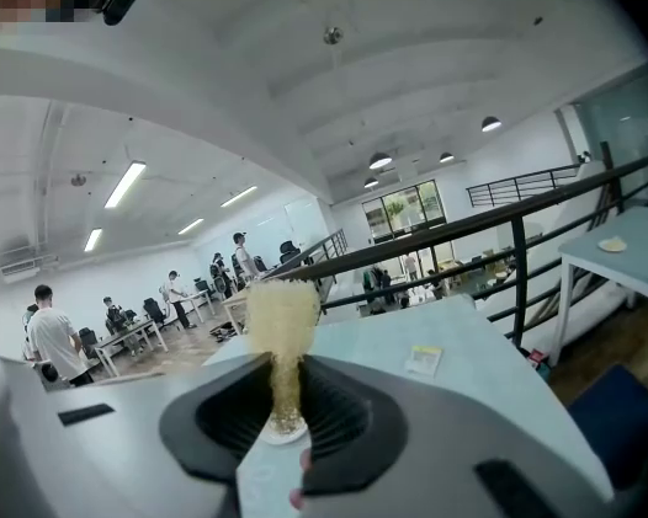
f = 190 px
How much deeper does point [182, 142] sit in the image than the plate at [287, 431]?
Approximately 2.16 metres.
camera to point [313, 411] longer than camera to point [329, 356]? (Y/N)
N.
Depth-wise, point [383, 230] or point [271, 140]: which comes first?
Point [271, 140].
